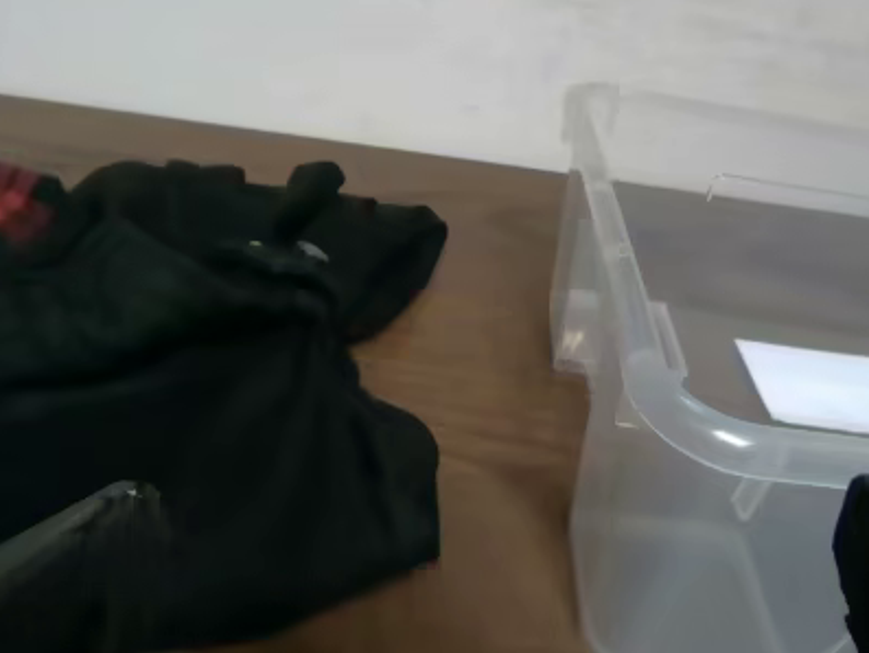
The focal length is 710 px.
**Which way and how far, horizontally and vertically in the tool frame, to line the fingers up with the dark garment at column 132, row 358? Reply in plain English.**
You'd move 13.2 cm left and 7.7 cm down.

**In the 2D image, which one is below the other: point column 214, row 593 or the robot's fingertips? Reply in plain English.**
In the 2D image, point column 214, row 593 is below the robot's fingertips.

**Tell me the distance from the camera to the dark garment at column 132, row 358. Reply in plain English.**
Looks like 26.6 cm.

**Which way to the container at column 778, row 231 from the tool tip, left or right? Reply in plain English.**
The container? right.

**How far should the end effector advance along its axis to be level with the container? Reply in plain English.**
About 32.5 cm along the axis.

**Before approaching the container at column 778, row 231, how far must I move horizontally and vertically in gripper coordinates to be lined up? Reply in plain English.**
Move the gripper 17.8 cm right and 9.9 cm down.

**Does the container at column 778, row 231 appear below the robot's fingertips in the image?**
No.

